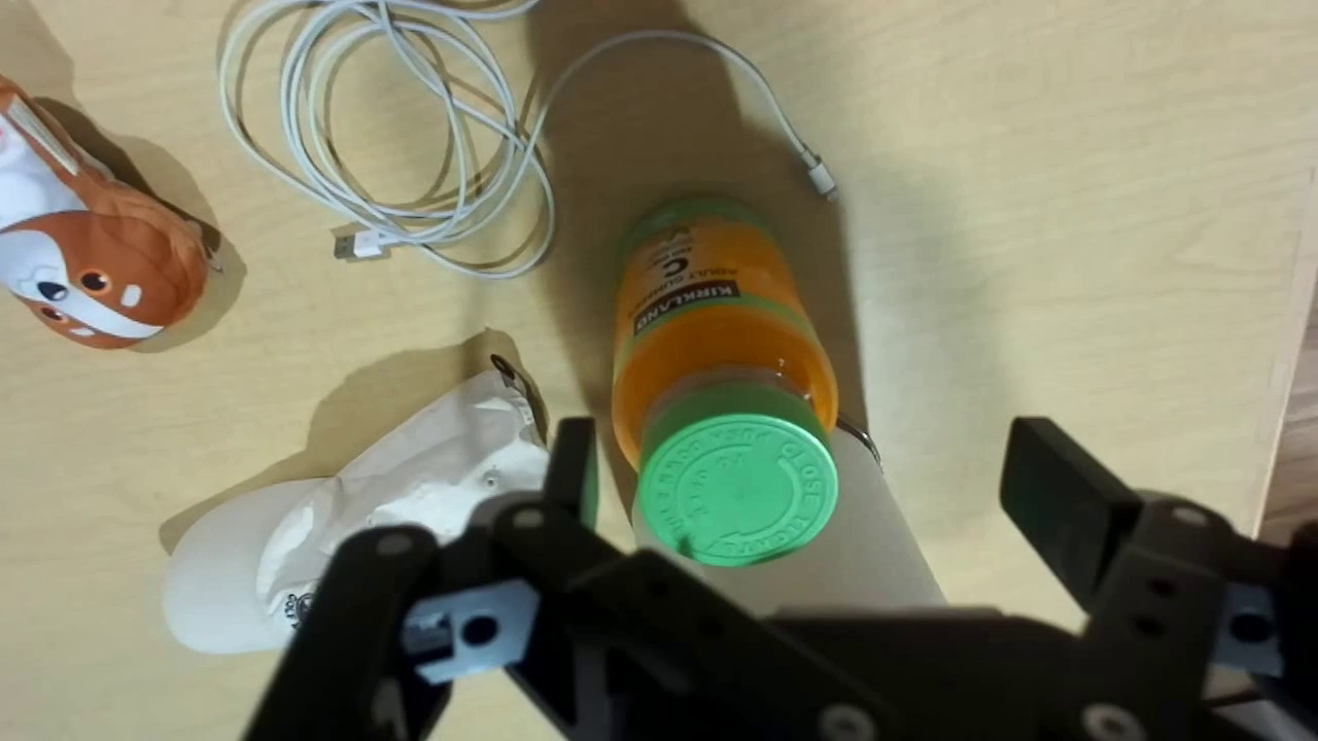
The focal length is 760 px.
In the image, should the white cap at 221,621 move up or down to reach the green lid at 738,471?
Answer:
up
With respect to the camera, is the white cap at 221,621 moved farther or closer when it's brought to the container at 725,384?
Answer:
closer
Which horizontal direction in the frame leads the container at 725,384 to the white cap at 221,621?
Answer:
left
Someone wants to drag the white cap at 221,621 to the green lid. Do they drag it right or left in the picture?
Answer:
right
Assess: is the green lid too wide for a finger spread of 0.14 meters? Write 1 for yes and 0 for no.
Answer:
0
